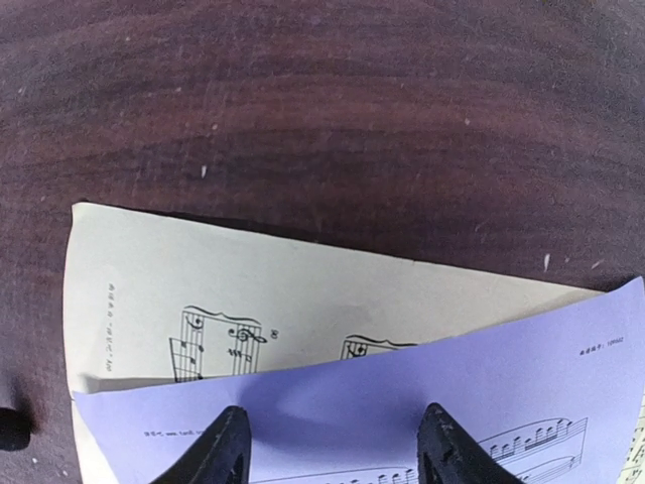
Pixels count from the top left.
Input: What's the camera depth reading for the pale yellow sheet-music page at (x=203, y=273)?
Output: approx. 9.3 cm
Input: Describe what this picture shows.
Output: A purple sheet of printed music overlaps a cream one on a dark brown wood-grain surface, with two black gripper fingertips at the bottom edge and a dark rounded object at the left.
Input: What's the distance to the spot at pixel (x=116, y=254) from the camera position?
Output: approx. 9.4 cm
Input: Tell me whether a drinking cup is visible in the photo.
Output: No, there is no drinking cup in view.
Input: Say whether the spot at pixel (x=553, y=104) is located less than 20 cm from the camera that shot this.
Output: yes
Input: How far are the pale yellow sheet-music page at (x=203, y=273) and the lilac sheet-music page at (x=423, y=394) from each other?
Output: approx. 7.4 cm
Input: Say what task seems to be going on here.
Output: The gripper seems to be handling sheets of printed music on a table.
